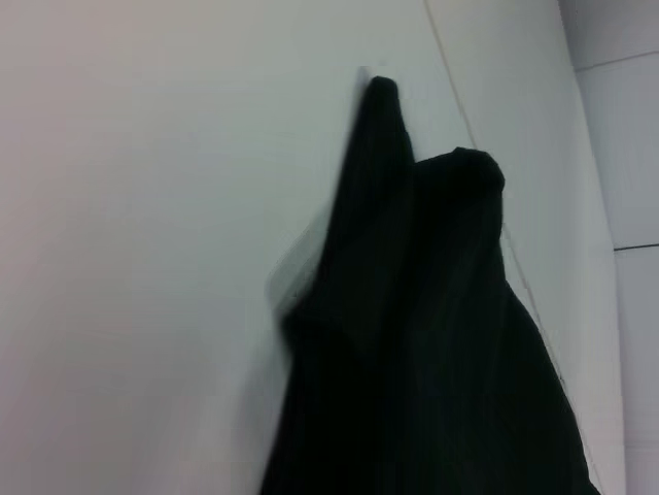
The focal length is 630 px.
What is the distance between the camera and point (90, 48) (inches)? 5.3 in
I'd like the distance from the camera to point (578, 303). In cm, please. 70.8 cm
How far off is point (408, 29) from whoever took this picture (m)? 0.320 m
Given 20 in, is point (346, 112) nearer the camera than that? Yes
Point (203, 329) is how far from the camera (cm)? 15.6 cm
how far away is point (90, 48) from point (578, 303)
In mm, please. 673 mm
